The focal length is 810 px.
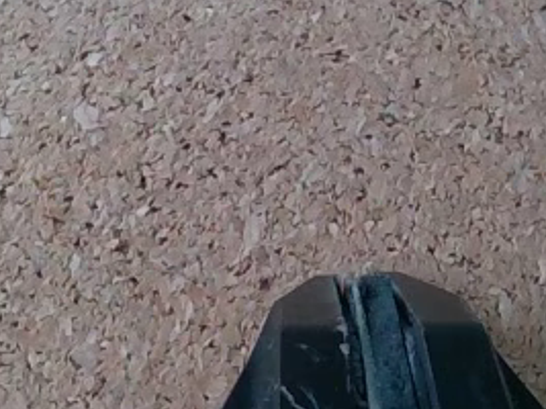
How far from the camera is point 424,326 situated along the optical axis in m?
0.079

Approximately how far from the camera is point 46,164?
121 mm

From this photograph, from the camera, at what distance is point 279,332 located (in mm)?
81

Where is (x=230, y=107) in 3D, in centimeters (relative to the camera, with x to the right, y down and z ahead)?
(-0.6, -1.5, 12.4)

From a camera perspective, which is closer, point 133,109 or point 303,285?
point 303,285

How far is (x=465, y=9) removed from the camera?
0.130 metres

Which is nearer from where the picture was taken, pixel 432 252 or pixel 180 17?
pixel 432 252

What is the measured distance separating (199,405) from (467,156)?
0.170ft

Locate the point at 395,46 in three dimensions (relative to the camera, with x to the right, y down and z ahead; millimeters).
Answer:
(19, -25, 127)

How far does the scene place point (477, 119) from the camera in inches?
4.71

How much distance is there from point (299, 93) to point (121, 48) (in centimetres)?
3.0

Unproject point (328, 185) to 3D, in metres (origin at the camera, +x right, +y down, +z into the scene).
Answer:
(0.008, -0.003, 0.116)

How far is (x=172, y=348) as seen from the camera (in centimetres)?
10.6

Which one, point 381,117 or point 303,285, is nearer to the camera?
point 303,285

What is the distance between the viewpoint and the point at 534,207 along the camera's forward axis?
4.42 inches

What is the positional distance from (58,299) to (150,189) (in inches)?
0.81

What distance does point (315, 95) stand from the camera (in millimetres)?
124

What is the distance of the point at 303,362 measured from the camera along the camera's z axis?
0.074m

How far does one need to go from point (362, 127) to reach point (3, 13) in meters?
0.064

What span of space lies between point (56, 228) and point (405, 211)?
50 mm
